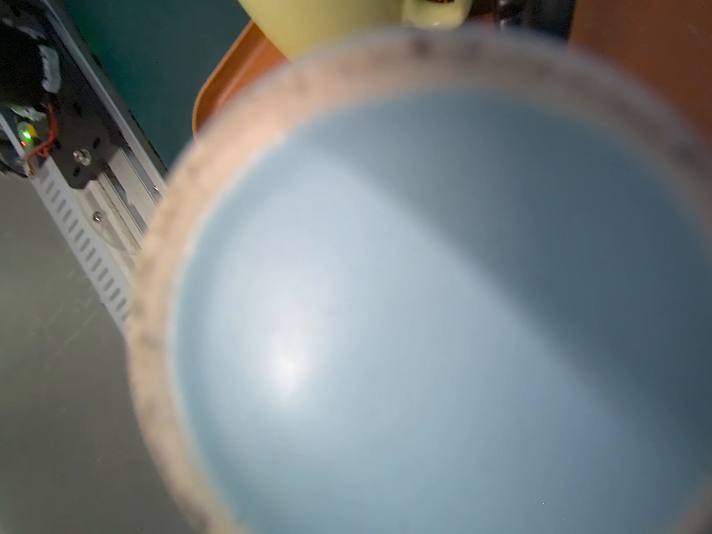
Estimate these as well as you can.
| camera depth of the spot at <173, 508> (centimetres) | 30.8 |
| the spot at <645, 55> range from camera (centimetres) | 14.3 |
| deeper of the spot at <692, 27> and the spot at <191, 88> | spot at <191, 88> |
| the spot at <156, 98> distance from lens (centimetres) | 24.8 |
